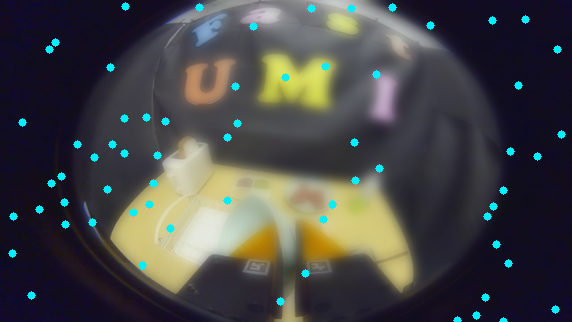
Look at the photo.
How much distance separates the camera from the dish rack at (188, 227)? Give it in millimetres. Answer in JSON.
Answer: {"result_mm": 318}
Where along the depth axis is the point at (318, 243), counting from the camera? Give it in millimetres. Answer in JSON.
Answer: {"result_mm": 95}
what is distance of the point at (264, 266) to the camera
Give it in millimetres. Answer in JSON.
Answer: {"result_mm": 60}
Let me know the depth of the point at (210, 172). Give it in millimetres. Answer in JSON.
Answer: {"result_mm": 566}
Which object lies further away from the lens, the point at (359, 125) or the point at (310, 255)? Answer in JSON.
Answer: {"result": "point at (359, 125)"}
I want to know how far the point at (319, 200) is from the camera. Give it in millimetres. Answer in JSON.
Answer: {"result_mm": 523}
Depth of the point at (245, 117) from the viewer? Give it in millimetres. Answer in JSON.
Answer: {"result_mm": 632}
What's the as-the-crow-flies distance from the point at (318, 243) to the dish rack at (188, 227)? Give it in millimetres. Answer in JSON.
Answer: {"result_mm": 431}
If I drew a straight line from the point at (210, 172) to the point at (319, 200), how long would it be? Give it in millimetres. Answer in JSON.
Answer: {"result_mm": 478}
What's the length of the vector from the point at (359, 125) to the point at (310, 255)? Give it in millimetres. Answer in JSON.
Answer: {"result_mm": 706}
